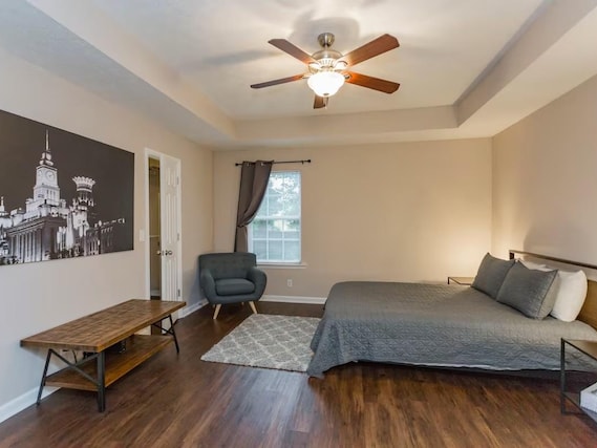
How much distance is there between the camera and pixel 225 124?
15.0ft

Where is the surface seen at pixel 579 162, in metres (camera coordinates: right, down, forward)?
(2.35, -0.52, 3.05)

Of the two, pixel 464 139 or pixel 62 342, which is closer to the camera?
pixel 62 342

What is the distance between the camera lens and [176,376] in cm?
292

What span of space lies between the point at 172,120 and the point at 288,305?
3.01 metres

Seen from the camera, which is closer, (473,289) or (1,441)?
(1,441)

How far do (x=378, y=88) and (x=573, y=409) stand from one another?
8.81ft

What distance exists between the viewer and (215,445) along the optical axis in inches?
80.0

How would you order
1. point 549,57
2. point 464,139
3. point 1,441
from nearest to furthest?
1. point 1,441
2. point 549,57
3. point 464,139

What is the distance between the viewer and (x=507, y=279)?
3.31 metres

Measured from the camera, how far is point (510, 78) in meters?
2.96

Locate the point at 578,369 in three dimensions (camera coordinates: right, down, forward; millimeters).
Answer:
(1955, 1019, 2546)

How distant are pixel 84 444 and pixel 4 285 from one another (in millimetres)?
1146

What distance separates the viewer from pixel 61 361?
2714mm

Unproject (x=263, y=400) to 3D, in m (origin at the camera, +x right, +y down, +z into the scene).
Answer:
(-0.25, 1.27, 2.55)

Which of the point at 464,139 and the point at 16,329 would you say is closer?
the point at 16,329

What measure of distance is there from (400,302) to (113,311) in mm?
2589

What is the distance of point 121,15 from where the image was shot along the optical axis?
2321mm

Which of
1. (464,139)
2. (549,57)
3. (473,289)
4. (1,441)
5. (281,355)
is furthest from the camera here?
(464,139)

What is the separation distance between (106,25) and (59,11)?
0.42 metres

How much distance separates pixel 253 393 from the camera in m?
2.63

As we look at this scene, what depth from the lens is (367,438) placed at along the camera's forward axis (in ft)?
6.97

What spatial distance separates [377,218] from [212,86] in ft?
9.67
